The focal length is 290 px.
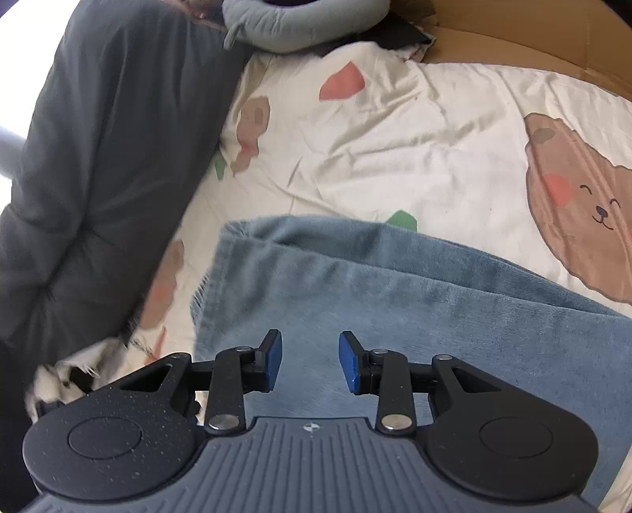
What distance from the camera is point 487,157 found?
10.26 inches

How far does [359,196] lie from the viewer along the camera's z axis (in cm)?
33.3

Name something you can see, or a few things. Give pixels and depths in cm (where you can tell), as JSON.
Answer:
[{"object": "jeans", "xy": [395, 308], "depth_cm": 25.8}, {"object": "grey neck pillow", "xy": [300, 19], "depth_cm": 33.3}, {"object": "black-and-white cloth", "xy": [66, 379]}, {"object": "dark grey duvet", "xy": [98, 157], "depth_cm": 39.4}]

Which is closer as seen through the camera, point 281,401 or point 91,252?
point 281,401

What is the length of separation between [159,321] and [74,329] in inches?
9.17

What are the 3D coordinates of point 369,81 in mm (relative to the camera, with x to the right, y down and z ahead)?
(81, -260, 342)

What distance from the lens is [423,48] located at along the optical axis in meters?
0.363

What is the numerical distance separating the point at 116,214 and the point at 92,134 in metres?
0.163

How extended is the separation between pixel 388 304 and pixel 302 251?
10.7 cm

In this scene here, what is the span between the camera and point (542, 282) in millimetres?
185

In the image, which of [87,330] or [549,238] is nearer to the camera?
[549,238]

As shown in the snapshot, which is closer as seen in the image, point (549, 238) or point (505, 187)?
point (549, 238)

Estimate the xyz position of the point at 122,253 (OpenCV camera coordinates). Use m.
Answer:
(-0.373, -0.028, 0.487)

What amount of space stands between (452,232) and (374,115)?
0.194m

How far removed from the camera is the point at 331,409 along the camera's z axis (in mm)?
246

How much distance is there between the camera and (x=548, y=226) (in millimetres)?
209

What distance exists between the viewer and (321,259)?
0.987 ft

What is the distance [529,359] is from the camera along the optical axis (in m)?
0.185
